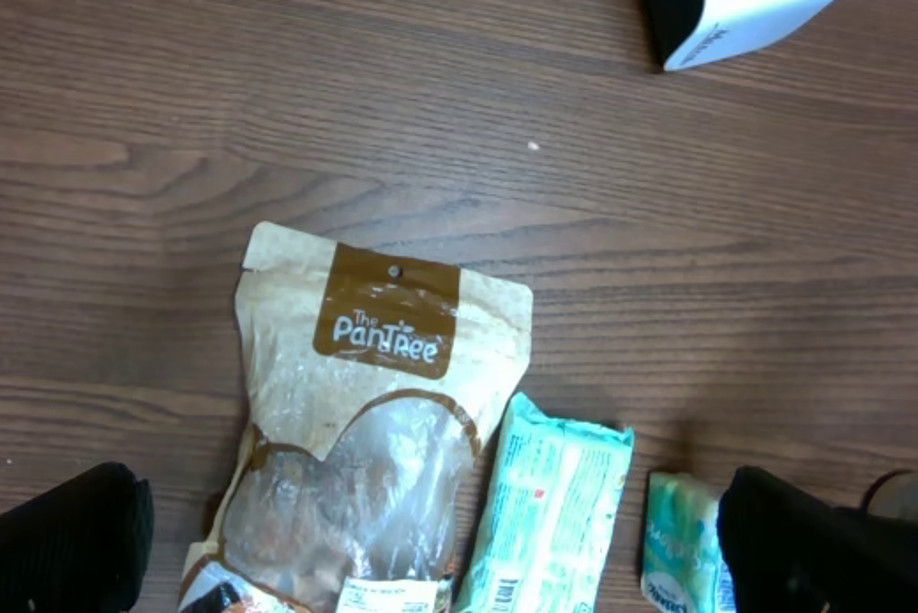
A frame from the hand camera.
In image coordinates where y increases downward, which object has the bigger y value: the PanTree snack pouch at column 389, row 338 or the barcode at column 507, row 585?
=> the barcode
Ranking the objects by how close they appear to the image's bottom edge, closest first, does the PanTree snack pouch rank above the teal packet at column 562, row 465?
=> no
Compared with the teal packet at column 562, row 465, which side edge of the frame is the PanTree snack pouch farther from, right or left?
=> right
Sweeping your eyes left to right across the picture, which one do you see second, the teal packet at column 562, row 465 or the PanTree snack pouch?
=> the teal packet
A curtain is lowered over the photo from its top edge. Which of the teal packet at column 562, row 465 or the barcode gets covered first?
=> the teal packet
